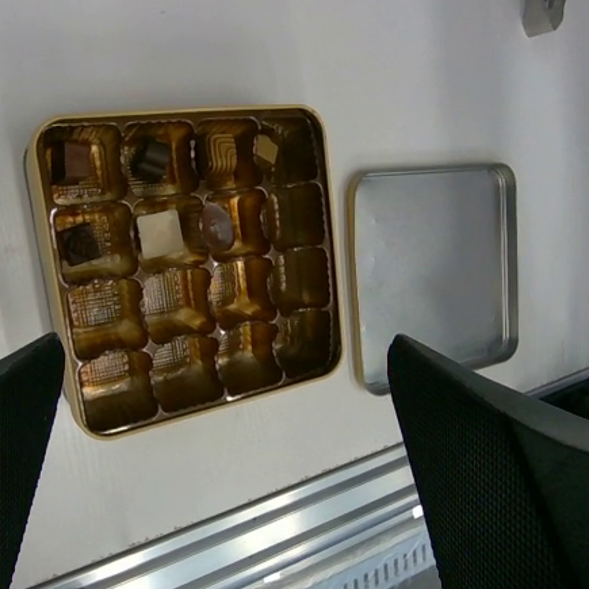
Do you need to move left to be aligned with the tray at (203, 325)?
Yes.
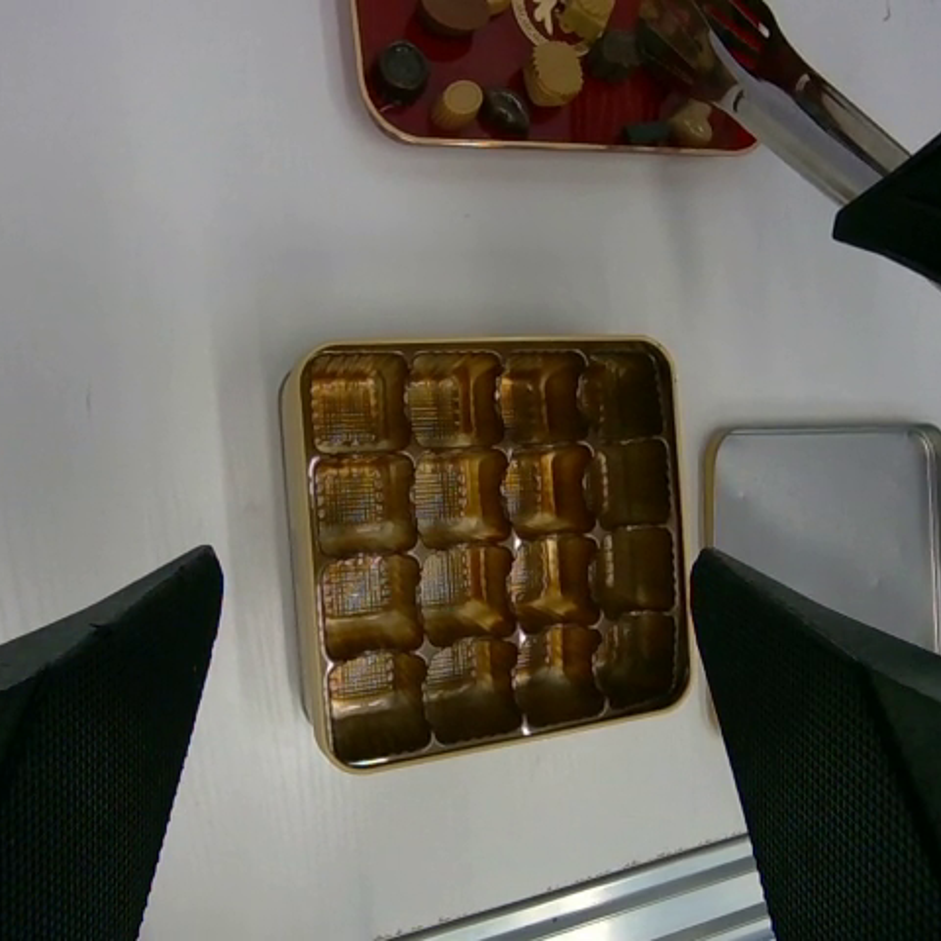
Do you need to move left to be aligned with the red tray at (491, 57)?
No.
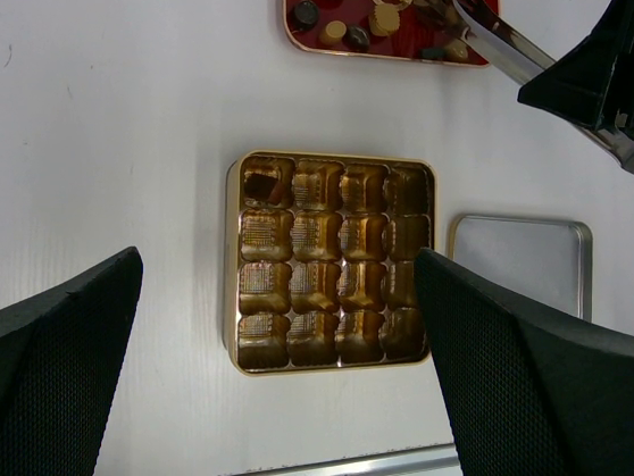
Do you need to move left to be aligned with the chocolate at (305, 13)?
No.
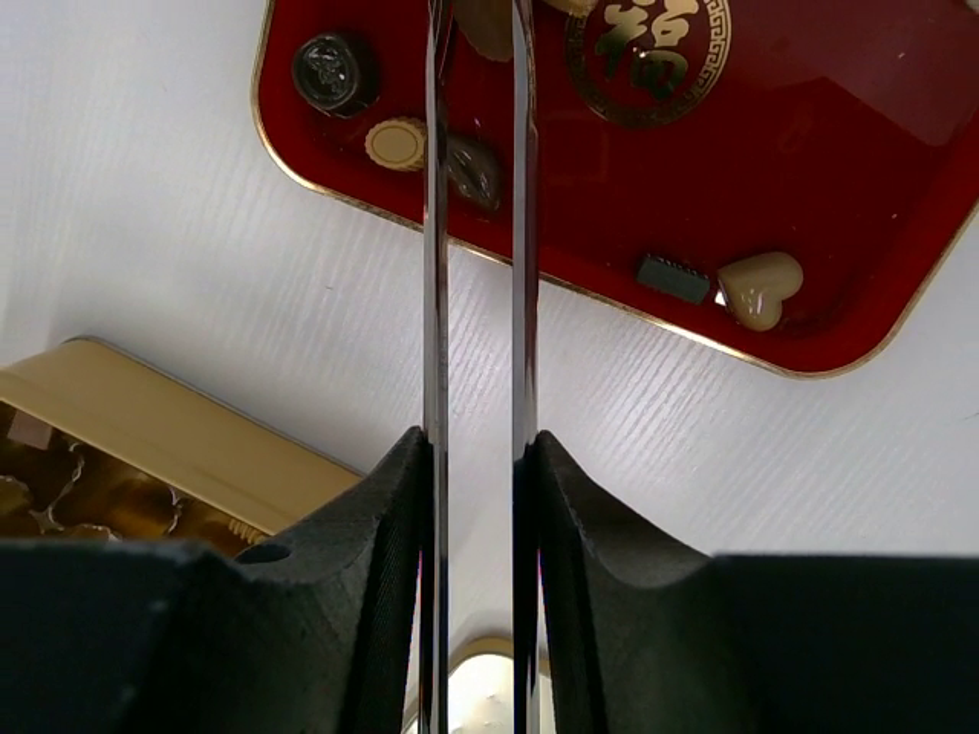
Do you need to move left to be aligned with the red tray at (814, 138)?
No.
